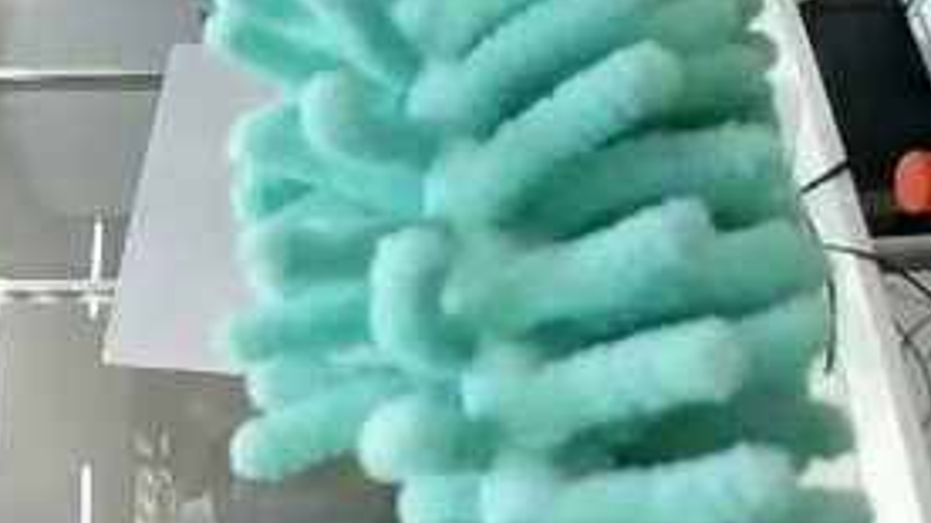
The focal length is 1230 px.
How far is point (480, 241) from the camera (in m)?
0.108
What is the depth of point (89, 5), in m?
2.937
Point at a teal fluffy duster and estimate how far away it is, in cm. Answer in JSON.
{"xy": [538, 274], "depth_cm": 10.4}
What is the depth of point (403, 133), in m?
0.113
